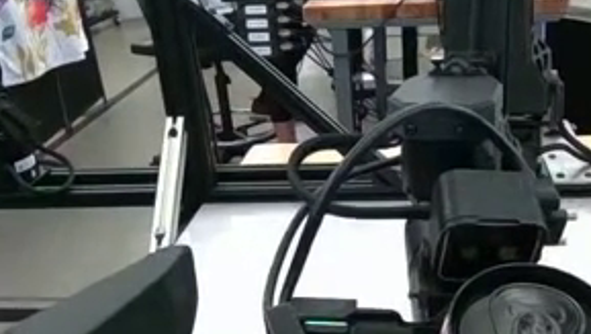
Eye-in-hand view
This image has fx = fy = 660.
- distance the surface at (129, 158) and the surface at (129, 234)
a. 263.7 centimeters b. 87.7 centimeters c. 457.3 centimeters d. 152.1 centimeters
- a
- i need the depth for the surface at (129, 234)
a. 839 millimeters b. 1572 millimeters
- a
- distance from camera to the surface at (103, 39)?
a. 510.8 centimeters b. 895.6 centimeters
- a
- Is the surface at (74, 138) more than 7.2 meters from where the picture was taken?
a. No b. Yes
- a
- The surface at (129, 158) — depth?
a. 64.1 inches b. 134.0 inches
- b
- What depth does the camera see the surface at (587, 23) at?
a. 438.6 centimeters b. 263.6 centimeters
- b
